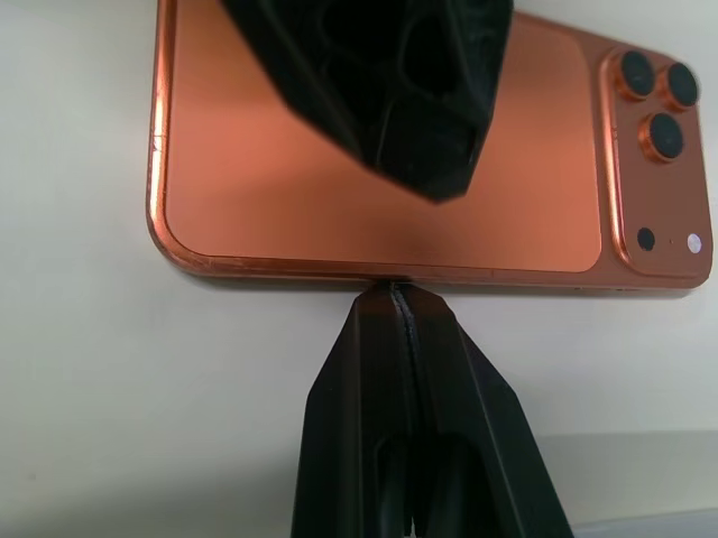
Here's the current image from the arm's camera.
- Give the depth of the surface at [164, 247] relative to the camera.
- About 8.1 cm
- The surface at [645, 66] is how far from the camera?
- About 12.7 cm
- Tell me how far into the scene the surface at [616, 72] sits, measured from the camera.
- About 12.0 cm
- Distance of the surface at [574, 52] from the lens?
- About 12.3 cm
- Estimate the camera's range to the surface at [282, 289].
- About 9.4 cm
